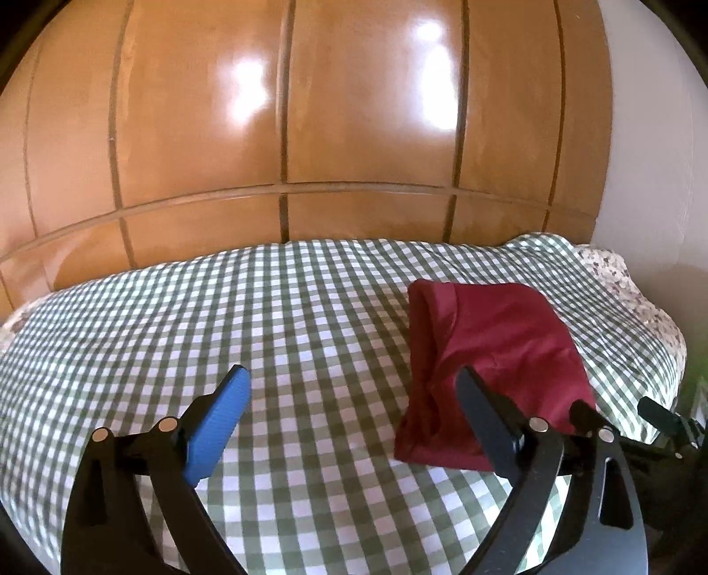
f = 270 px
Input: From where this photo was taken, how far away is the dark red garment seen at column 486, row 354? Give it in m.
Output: Roughly 0.233m.
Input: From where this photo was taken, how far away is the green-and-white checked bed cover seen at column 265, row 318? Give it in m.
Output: Roughly 0.367m.
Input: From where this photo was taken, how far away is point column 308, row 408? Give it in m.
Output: Roughly 0.254m.
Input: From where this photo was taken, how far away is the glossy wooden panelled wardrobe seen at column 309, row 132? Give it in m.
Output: Roughly 0.459m.
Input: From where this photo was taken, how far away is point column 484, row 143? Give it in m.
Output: Roughly 0.528m.
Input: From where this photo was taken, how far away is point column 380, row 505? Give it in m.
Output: Roughly 0.169m.
